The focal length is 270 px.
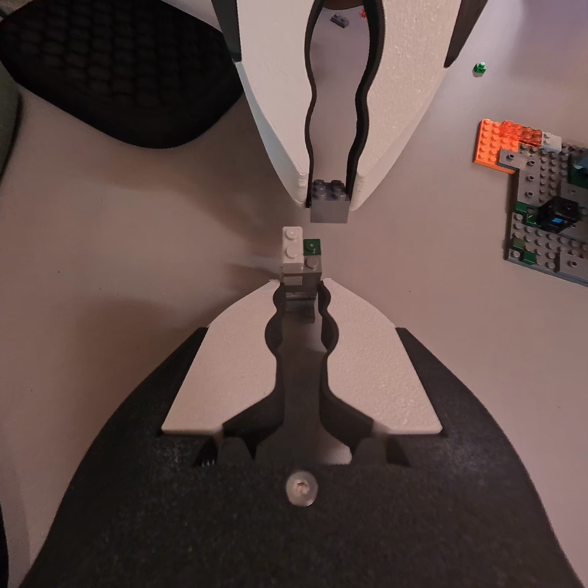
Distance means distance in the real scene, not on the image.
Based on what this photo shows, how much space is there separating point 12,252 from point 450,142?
12.63 inches

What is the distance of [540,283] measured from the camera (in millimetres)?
178

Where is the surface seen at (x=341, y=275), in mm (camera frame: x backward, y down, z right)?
(-174, -11, 31)

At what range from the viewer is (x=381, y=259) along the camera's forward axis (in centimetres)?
18.0

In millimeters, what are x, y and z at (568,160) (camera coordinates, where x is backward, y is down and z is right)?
(-213, -108, 223)

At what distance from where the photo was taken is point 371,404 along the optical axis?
0.221 feet

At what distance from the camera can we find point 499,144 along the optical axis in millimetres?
216

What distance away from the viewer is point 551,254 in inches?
7.06

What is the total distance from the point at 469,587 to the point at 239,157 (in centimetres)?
23.1

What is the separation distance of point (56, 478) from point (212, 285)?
0.396 ft

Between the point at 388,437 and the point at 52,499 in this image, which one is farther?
the point at 52,499

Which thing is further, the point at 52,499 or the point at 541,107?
the point at 541,107

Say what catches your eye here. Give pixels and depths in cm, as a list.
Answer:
- grey studded baseplate build (562, 223): 18.0 cm

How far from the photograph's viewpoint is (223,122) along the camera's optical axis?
0.707ft

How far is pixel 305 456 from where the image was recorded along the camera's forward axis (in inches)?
5.43

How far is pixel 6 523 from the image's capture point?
0.125 meters

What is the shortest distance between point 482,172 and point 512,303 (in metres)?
0.110

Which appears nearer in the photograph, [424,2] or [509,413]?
[424,2]
